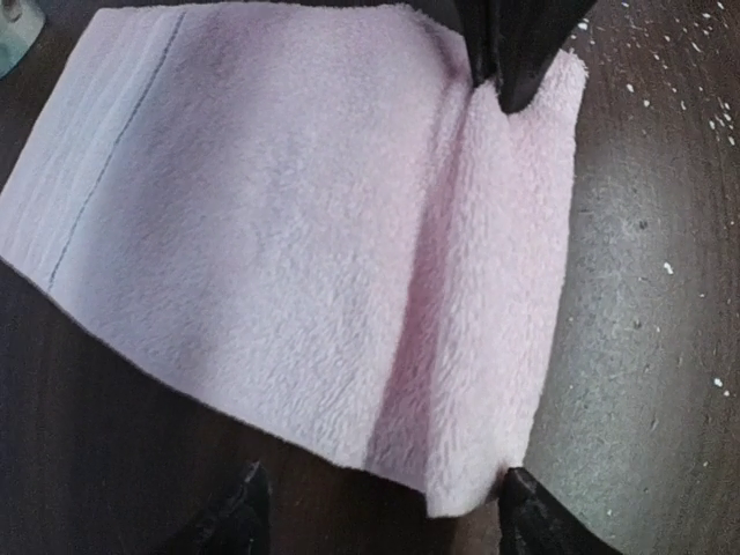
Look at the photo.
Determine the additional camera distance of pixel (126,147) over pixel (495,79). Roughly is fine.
1 inch.
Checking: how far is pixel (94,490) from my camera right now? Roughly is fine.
5 inches.
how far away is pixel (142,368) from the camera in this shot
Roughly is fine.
5 inches.
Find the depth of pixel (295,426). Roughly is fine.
4 inches.
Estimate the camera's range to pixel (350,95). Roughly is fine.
5 inches.
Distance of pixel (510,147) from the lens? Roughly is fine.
4 inches.
